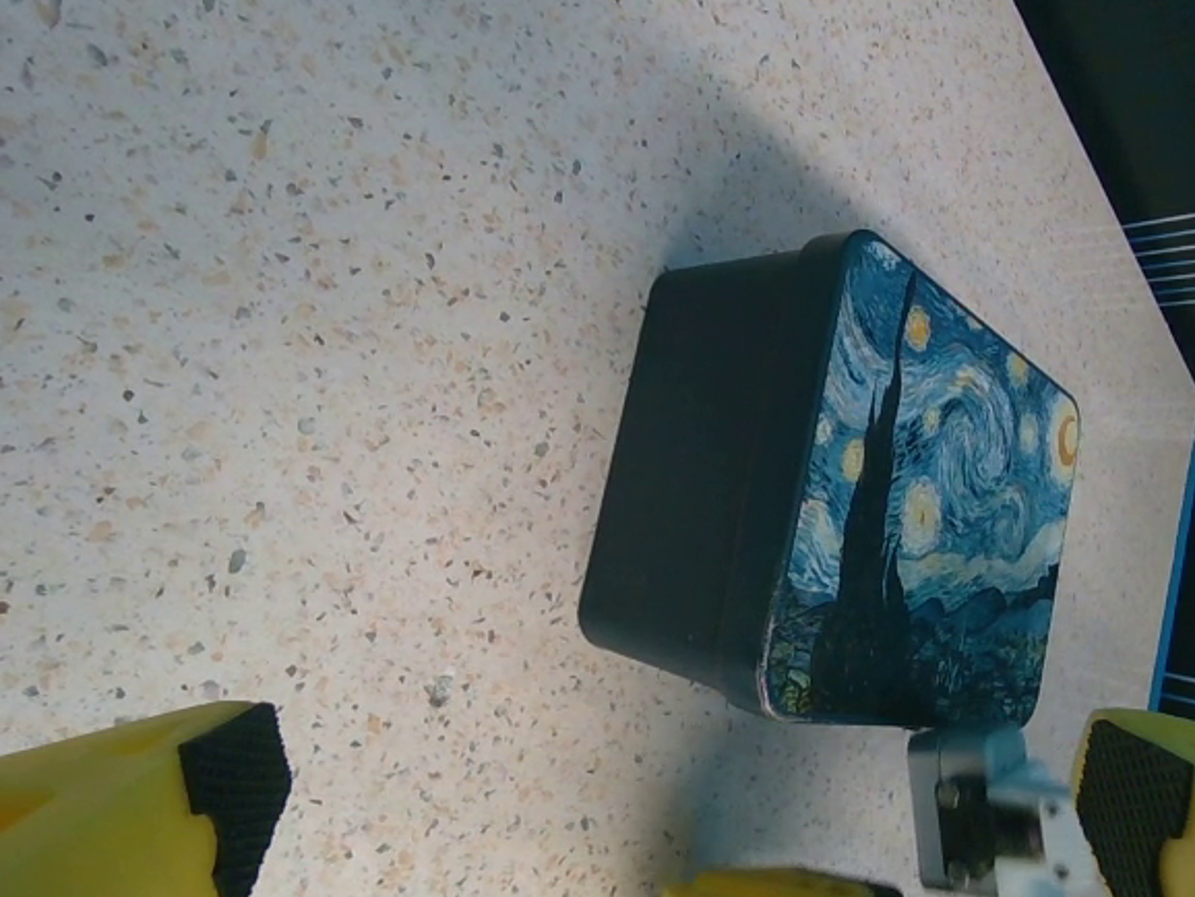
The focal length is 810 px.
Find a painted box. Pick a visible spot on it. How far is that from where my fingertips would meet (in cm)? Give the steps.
Where the fingertips would meet: at (672, 747), depth ≈ 9.3 cm
Painted box: at (830, 540), depth ≈ 20.5 cm
Forward = object depth - fingertip depth = 20.5 - 9.3 = 11.2 cm
Right of the fingertips ≈ 4.2 cm
Down from the fingertips ≈ -1.2 cm
Straight-line distance = √(forward² + right² + down²) = √(11.2² + 4.2² + (-1.2)²) = 12.0 cm
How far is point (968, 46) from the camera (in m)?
0.402
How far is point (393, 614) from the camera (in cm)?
20.4
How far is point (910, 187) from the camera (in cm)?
36.8
